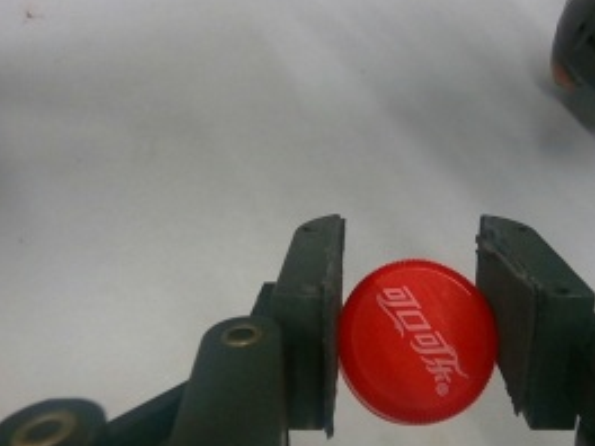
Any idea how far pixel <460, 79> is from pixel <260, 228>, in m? 0.112 m
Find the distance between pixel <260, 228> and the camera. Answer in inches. 8.1 in
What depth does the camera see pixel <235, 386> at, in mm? 62 mm
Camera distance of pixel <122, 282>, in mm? 207 mm
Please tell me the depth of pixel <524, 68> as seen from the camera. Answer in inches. 8.3 in
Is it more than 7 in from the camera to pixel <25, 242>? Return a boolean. True
